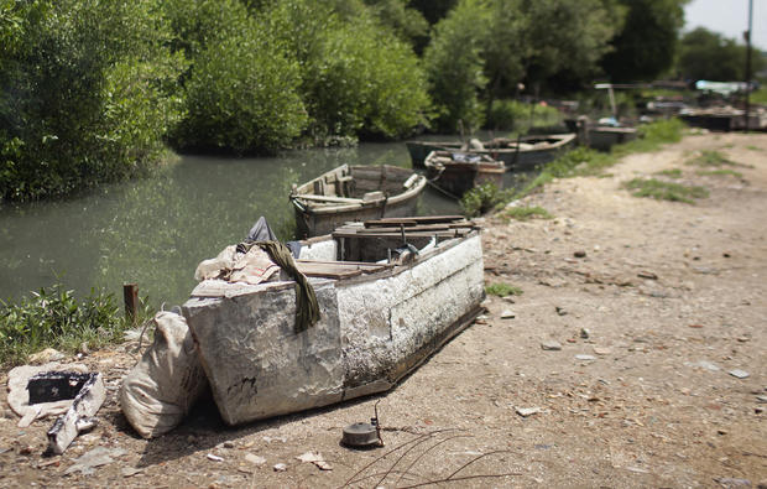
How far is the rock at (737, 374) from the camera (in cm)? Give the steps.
Endpoints: (728, 371), (748, 377)
Real size ≈ 18.1 cm
Size in pixels = √((748 - 728)² + (377 - 371)²) = 21 px
Focal length ≈ 700 px
Distance from the camera = focal length × real size / size in pixels = 700 × 18.1 / 21 = 603.3 cm
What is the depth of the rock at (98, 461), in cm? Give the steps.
Endpoints: (64, 473), (122, 448)
Real size ≈ 39.7 cm
Size in pixels = √((122 - 64)² + (473 - 448)²) = 63 px
Distance from the camera = focal length × real size / size in pixels = 700 × 39.7 / 63 = 441.1 cm
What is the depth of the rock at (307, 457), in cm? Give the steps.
Endpoints: (297, 459), (322, 455)
Real size ≈ 16.1 cm
Size in pixels = √((322 - 297)² + (459 - 455)²) = 25 px
Distance from the camera = focal length × real size / size in pixels = 700 × 16.1 / 25 = 450.8 cm
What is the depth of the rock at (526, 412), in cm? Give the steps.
Endpoints: (515, 412), (541, 411)
Real size ≈ 19.5 cm
Size in pixels = √((541 - 515)² + (412 - 411)²) = 26 px
Distance from the camera = focal length × real size / size in pixels = 700 × 19.5 / 26 = 525.0 cm
